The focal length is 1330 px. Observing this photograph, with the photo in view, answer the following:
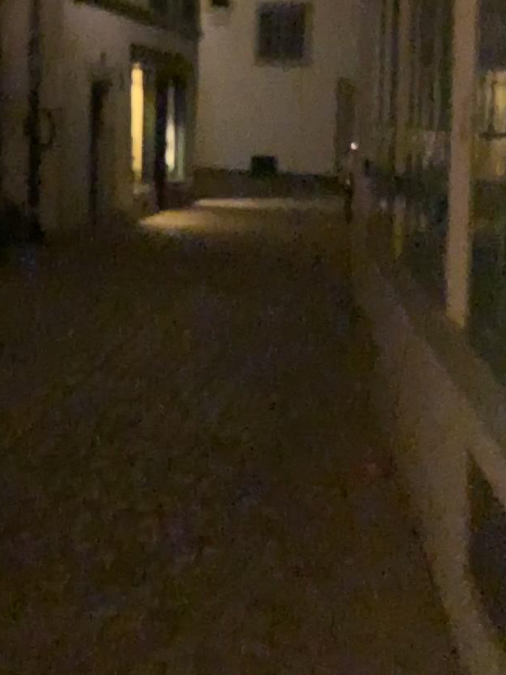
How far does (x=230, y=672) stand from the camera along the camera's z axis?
11.8ft

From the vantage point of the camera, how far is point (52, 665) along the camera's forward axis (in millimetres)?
3631

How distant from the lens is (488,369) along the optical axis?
3.22m

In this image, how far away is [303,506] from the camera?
16.5 ft

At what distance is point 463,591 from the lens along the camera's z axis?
11.6 ft
